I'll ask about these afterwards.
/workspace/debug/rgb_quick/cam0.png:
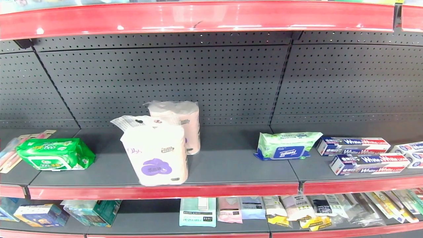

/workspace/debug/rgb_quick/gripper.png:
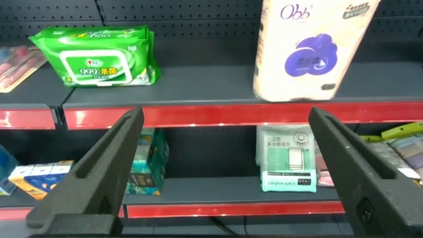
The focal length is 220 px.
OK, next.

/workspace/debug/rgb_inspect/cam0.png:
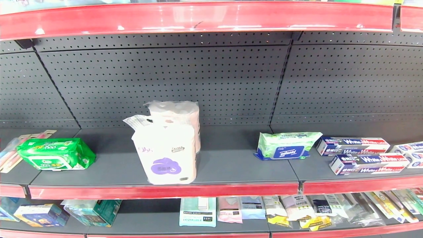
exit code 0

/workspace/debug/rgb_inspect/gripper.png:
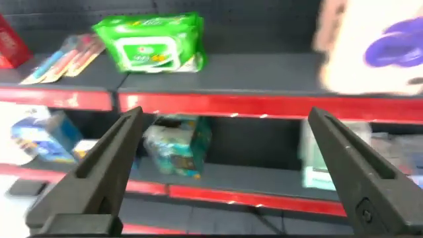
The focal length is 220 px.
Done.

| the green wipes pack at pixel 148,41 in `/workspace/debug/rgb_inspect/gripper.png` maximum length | 7 inches |
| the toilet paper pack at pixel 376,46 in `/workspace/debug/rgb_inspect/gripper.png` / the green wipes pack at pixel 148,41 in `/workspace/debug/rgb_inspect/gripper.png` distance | 14 inches |
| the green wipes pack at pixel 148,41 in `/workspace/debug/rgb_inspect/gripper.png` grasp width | 4 inches |
